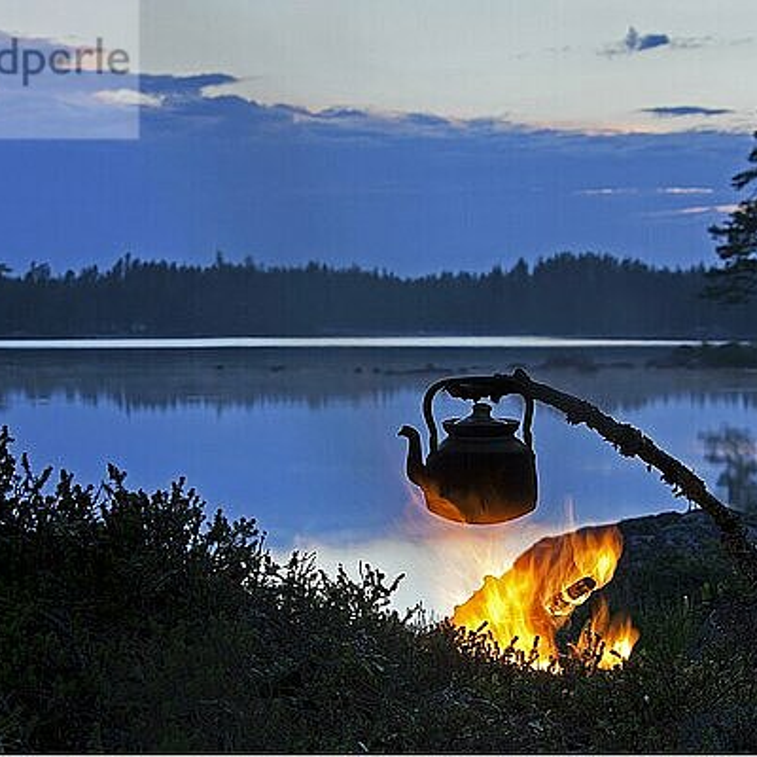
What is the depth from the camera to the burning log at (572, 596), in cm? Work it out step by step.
Edges: (549, 614), (595, 578)
True size across the view ≈ 28.3 cm
Size in pixels = √((595 − 549)² + (614 − 578)²) = 58 px
Focal length ≈ 1210 px
Depth = focal length × true size ÷ size in pixels = 1210 × 28.3 ÷ 58 = 590.4 cm
